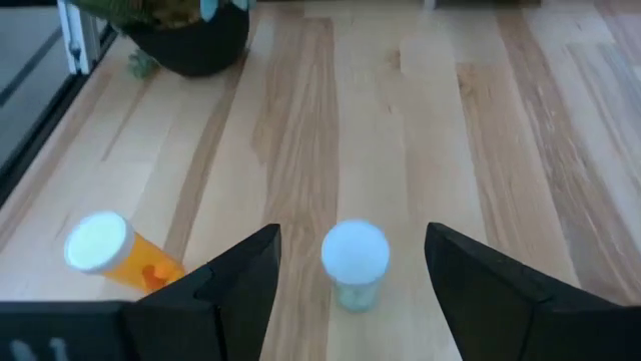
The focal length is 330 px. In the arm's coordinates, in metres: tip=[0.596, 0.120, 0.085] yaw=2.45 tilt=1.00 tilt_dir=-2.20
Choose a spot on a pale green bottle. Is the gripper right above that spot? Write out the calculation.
Pale green bottle: at (355, 263)
Spot straight below the gripper: (357, 257)
Error right in the picture ≈ -0.001 m
Error up in the picture ≈ -0.002 m
Picture right, in the arm's axes = (cos(yaw), sin(yaw)) = (cos(2.45), sin(2.45)) = (-0.770, 0.638)
Picture up, in the arm's axes = (-sin(yaw), cos(yaw)) = (-0.638, -0.770)
Move = error right · picture right + error up · picture up = -0.001 · (-0.770, 0.638) + (-0.002) · (-0.638, -0.770) = (0.002, 0.001) m
New position = tip + move = (0.596, 0.120) + (0.002, 0.001) = (0.598, 0.121) m
Length of the move = √(0.002² + 0.001²) = 0.002 m
Lined up (within 0.02 m)? 0.002 < 0.02, so yes
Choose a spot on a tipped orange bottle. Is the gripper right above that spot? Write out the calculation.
Tipped orange bottle: at (114, 254)
Spot straight below the gripper: (357, 257)
Error right in the picture ≈ -0.099 m
Error up in the picture ≈ 0.005 m
Picture right, in the arm's axes = (cos(yaw), sin(yaw)) = (cos(2.45), sin(2.45)) = (-0.770, 0.638)
Picture up, in the arm's axes = (-sin(yaw), cos(yaw)) = (-0.638, -0.770)
Move = error right · picture right + error up · picture up = -0.099 · (-0.770, 0.638) + 0.005 · (-0.638, -0.770) = (0.073, -0.067) m
New position = tip + move = (0.596, 0.120) + (0.073, -0.067) = (0.669, 0.053) m
Length of the move = √(0.073² + (-0.067)²) = 0.099 m
Lined up (within 0.02 m)? 0.099 ≥ 0.02, so no
